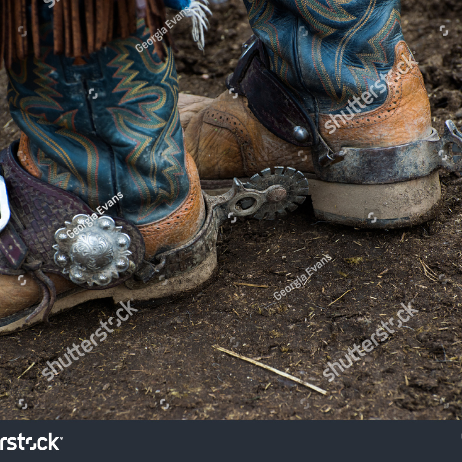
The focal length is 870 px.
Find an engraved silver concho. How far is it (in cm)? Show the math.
Pixel: (93, 250)
Edges: (55, 237), (134, 264)
Apparent size = sqrt((134 - 55)^2 + (264 - 237)^2) = 83 px
Actual size ≈ 5.0 cm
Depth = focal length * actual size / apparent size = 870 * 5.0 / 83 = 52.4 cm
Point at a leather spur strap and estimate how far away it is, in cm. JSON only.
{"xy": [41, 228], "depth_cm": 52.0}
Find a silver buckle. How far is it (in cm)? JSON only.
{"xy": [2, 206], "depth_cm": 51.4}
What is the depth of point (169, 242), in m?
0.55
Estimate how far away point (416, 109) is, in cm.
56.7
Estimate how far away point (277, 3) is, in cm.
54.9
